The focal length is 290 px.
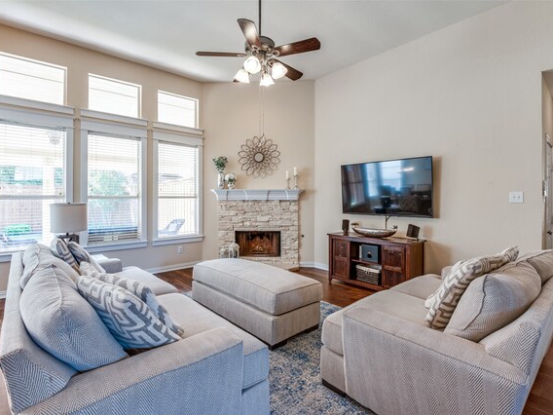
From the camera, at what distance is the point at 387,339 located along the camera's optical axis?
4.67 feet

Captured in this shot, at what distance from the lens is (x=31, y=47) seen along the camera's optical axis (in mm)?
3687

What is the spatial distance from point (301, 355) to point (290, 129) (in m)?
3.88

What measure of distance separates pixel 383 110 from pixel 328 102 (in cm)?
104

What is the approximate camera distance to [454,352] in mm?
1251

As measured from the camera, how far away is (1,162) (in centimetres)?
350

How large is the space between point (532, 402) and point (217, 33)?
14.9 ft

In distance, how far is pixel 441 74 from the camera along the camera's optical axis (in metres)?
3.69

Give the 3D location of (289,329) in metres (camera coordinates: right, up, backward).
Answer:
(0.11, -1.00, -2.41)

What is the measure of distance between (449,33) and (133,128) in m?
4.49

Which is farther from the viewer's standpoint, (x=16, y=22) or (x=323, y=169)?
(x=323, y=169)

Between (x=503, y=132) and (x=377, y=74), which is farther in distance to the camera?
(x=377, y=74)

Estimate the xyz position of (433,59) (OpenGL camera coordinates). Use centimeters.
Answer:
(200, 188, -375)

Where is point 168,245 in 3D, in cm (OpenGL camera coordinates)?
(-181, -63, -493)

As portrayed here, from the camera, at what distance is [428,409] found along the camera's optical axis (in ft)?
4.34

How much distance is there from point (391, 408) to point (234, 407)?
79 centimetres

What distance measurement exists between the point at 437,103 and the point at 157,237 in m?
4.51

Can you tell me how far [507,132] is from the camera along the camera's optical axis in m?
3.22

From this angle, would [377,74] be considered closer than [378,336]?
No

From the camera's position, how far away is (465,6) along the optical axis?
3.23 metres

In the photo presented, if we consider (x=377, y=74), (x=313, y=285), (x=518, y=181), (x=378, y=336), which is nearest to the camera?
(x=378, y=336)

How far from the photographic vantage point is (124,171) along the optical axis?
14.7 ft

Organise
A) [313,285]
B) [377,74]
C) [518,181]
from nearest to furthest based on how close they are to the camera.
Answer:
1. [313,285]
2. [518,181]
3. [377,74]
